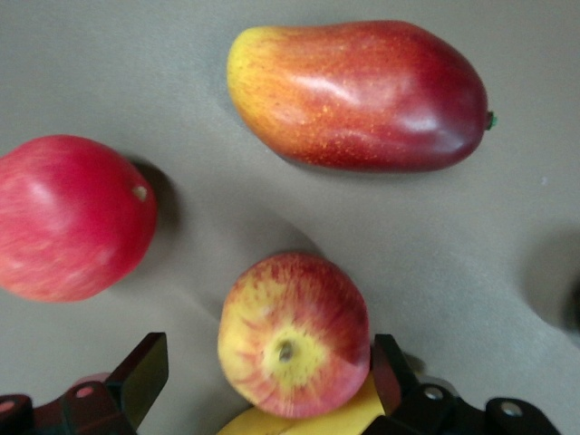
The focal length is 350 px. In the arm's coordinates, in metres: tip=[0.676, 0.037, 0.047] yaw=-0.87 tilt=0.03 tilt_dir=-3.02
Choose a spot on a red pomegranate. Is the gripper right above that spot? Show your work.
Red pomegranate: pixel (69, 218)
Where the gripper would land: (270, 354)
Gap right in the image ~ -0.077 m
Gap up in the image ~ 0.068 m
Image right, in the arm's axes = (cos(yaw), sin(yaw)) = (cos(-0.87), sin(-0.87)) = (0.645, -0.764)
Image up, in the arm's axes = (-sin(yaw), cos(yaw)) = (0.764, 0.645)
Move = gap right * image right + gap up * image up = -0.077 * (0.645, -0.764) + 0.068 * (0.764, 0.645) = (0.002, 0.103) m
New position = tip + move = (0.676, 0.037) + (0.002, 0.103) = (0.678, 0.140) m
Distance to move = sqrt(0.002**2 + 0.103**2) = 0.103 m
Lined up (within 0.02 m)? 0.103 >= 0.02, so no
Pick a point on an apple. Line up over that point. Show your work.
Apple: pixel (292, 334)
Where the gripper would land: (270, 354)
Gap right in the image ~ 0.011 m
Gap up in the image ~ 0.017 m
Image right, in the arm's axes = (cos(yaw), sin(yaw)) = (cos(-0.87), sin(-0.87)) = (0.645, -0.764)
Image up, in the arm's axes = (-sin(yaw), cos(yaw)) = (0.764, 0.645)
Move = gap right * image right + gap up * image up = 0.011 * (0.645, -0.764) + 0.017 * (0.764, 0.645) = (0.020, 0.003) m
New position = tip + move = (0.676, 0.037) + (0.020, 0.003) = (0.696, 0.040) m
Distance to move = sqrt(0.020**2 + 0.003**2) = 0.02022 m
Lined up to begin with (within 0.02 m)? 0.02022 >= 0.02, so no
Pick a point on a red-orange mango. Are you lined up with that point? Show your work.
Red-orange mango: pixel (358, 94)
Where the gripper would land: (270, 354)
Gap right in the image ~ 0.039 m
Gap up in the image ~ 0.115 m
Image right, in the arm's axes = (cos(yaw), sin(yaw)) = (cos(-0.87), sin(-0.87)) = (0.645, -0.764)
Image up, in the arm's axes = (-sin(yaw), cos(yaw)) = (0.764, 0.645)
Move = gap right * image right + gap up * image up = 0.039 * (0.645, -0.764) + 0.115 * (0.764, 0.645) = (0.113, 0.044) m
New position = tip + move = (0.676, 0.037) + (0.113, 0.044) = (0.789, 0.081) m
Distance to move = sqrt(0.113**2 + 0.044**2) = 0.121 m
Lined up (within 0.02 m)? 0.121 >= 0.02, so no
